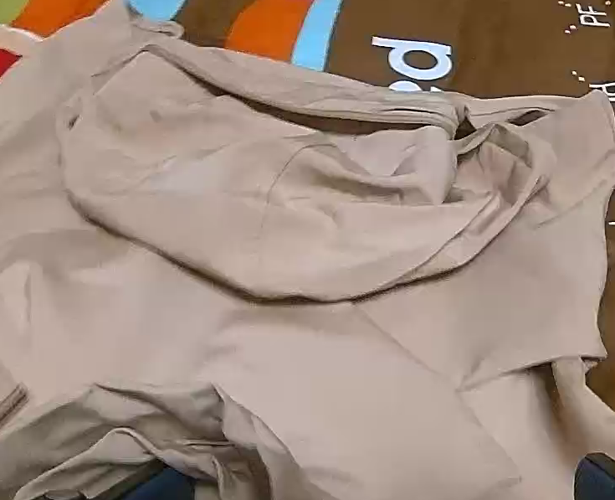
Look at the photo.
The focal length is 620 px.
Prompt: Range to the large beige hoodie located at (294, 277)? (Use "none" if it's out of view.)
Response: It's roughly 29.7 centimeters from the lens.

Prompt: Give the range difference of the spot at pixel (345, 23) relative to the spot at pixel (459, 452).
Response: The gap is 30.8 centimeters.

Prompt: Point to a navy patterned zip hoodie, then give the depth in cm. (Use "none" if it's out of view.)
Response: none

